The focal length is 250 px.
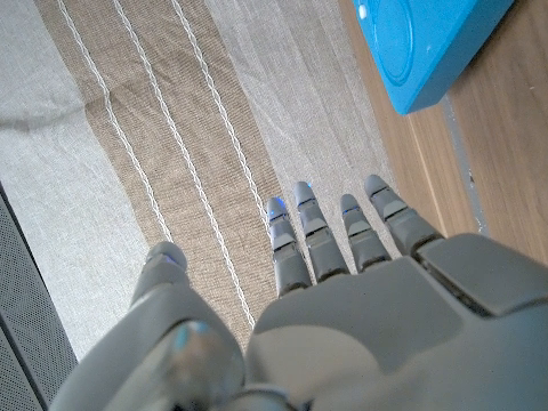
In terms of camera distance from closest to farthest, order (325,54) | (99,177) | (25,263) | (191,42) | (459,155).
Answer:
(459,155) → (325,54) → (191,42) → (99,177) → (25,263)

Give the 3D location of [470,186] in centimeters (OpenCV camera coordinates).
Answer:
(19.7, -1.7, 23.4)

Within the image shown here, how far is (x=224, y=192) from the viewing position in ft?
1.80

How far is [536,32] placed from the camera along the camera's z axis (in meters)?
0.13

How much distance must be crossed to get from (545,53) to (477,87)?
0.197 ft

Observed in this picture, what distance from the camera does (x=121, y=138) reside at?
574 mm

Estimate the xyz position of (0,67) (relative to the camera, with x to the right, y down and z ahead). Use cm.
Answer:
(-58.4, -27.2, 62.4)

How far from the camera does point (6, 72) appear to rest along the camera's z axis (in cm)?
62.3

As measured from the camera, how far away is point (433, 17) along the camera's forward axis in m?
0.14

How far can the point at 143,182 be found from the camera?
57.9 cm

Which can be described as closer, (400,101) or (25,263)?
(400,101)

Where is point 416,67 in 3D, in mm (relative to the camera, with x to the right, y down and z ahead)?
(99, -88, 169)

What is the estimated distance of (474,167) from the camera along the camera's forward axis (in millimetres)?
220

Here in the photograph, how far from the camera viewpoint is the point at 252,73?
516mm

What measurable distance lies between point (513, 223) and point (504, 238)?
0.080 ft

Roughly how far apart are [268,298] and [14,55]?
28.58 inches

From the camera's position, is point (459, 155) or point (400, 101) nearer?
point (400, 101)

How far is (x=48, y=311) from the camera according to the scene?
1.25 metres

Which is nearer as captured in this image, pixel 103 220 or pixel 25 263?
pixel 103 220

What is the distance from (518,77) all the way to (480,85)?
0.04m

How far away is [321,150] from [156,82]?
1.177 feet

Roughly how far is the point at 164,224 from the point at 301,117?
0.36 meters

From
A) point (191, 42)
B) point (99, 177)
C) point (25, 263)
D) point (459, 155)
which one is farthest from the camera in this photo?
point (25, 263)
